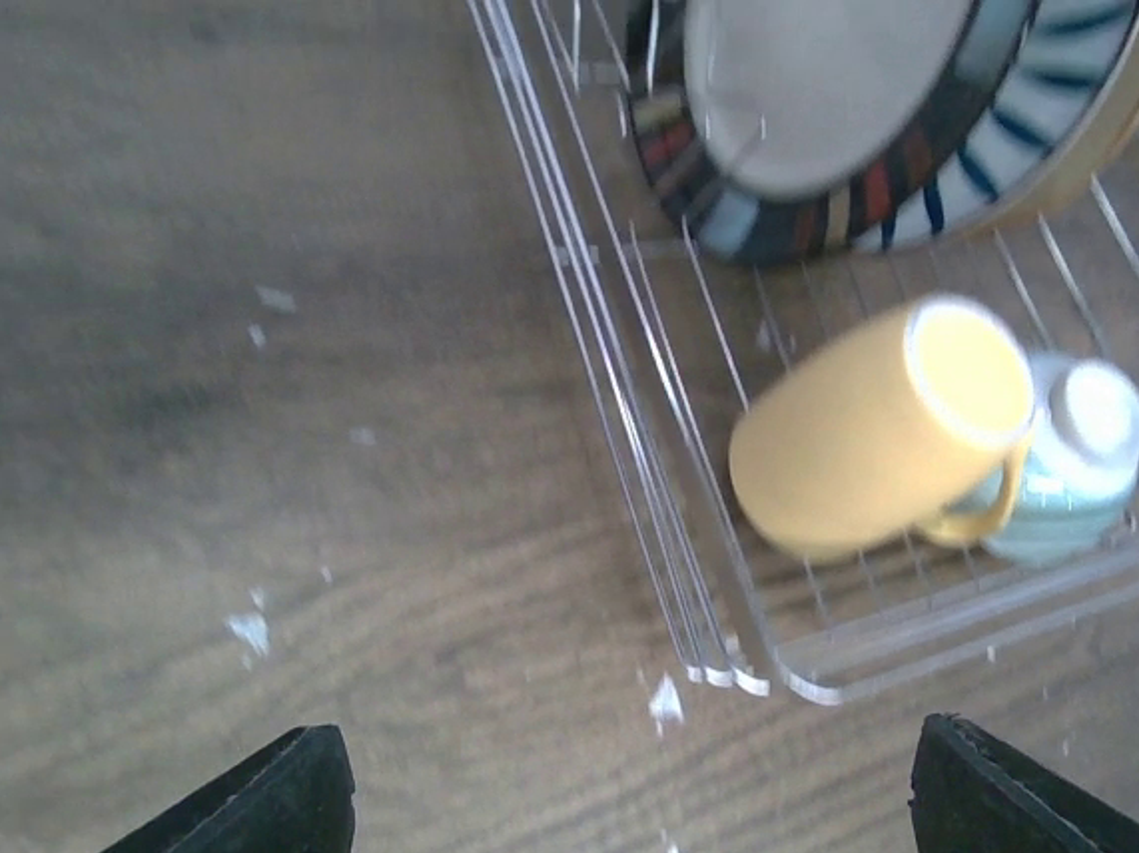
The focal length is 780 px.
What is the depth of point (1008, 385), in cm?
26.9
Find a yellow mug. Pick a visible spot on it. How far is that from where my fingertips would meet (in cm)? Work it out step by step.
Where the fingertips would meet: pixel (633, 769), depth: about 9.5 cm
Yellow mug: pixel (852, 453), depth: about 27.7 cm
Forward = object depth - fingertip depth = 27.7 - 9.5 = 18.2 cm
Right of the fingertips: about 7.9 cm
Down from the fingertips: about -4.6 cm
Total distance = sqrt(forward^2 + right^2 + down^2) = sqrt(18.2^2 + 7.9^2 + (-4.6)^2) = 20.4 cm
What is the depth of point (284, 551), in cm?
29.6
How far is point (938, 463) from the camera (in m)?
0.272
